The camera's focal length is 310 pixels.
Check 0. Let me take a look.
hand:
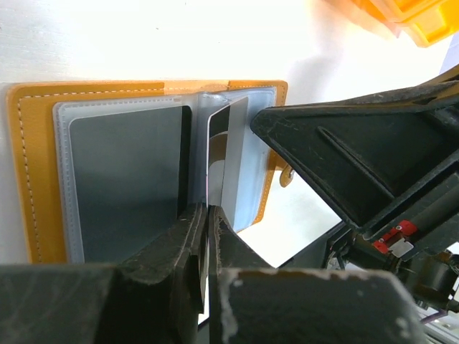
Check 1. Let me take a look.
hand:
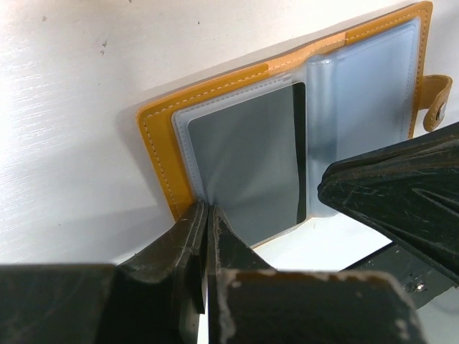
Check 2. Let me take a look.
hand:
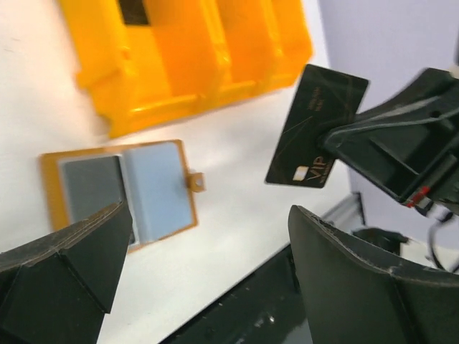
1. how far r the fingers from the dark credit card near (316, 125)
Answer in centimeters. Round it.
Roughly 11 cm.
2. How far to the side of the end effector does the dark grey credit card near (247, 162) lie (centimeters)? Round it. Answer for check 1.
Right 2 cm.
